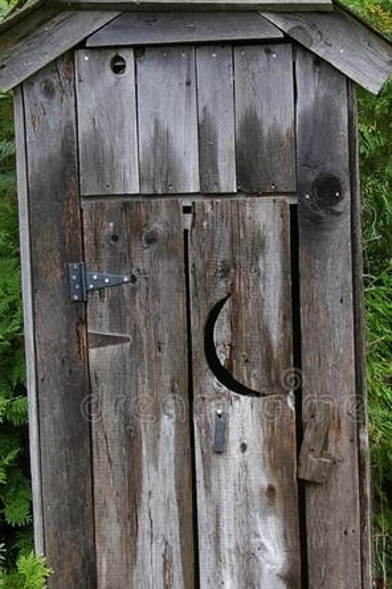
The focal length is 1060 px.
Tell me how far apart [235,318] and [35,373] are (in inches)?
24.9

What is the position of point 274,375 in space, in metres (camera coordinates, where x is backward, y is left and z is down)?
(-3.19, -0.24, 0.25)

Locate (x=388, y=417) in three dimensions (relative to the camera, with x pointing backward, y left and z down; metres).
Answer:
(-4.16, -0.77, 0.49)

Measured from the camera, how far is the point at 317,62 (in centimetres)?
323

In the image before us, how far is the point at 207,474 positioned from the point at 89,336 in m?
0.55

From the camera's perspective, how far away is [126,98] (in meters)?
3.24

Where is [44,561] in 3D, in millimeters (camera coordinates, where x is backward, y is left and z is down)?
(-3199, 467, 821)

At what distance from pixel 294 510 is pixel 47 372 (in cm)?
87

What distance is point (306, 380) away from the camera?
10.5 ft

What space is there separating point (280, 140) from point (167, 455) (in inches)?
39.8

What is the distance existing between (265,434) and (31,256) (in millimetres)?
898

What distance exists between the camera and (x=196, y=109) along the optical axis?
3218 millimetres

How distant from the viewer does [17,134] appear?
3.28m

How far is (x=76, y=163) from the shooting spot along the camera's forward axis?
3.25 m

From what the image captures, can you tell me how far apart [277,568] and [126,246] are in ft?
3.56

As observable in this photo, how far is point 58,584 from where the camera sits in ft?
10.5

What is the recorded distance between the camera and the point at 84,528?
3.22 metres

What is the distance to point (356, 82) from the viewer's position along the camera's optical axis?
321 cm
